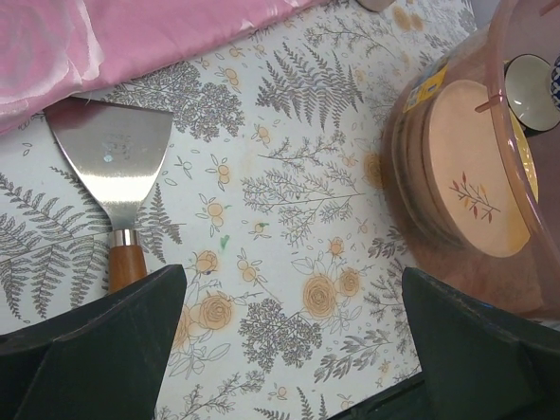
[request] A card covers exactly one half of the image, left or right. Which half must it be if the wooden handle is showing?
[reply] right
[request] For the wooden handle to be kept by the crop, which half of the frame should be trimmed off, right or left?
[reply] right
